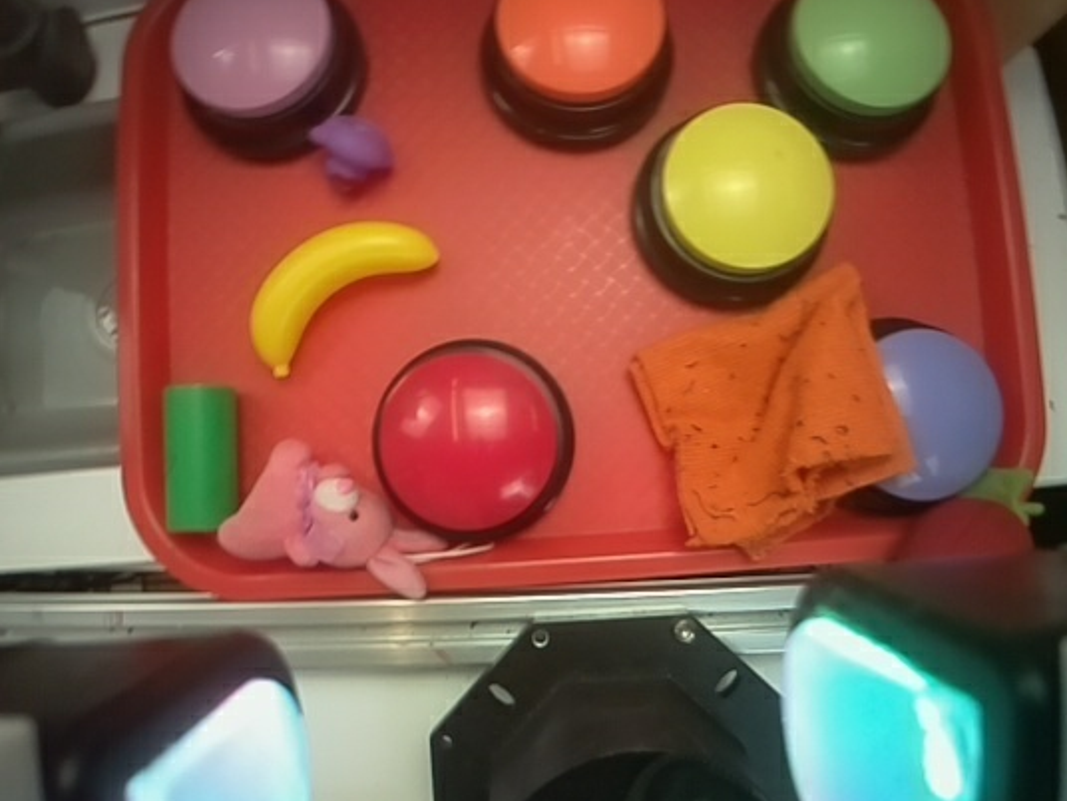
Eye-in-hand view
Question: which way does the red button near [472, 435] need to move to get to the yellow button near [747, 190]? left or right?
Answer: Right.

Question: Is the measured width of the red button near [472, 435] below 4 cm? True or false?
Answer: False.

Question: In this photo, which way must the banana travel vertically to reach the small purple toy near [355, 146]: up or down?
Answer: Up.

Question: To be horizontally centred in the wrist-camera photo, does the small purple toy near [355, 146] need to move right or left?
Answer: Right.

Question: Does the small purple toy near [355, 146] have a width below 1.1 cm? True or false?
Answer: False.

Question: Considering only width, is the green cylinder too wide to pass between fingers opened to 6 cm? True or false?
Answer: False.

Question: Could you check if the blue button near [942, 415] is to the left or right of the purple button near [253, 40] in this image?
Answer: Right.

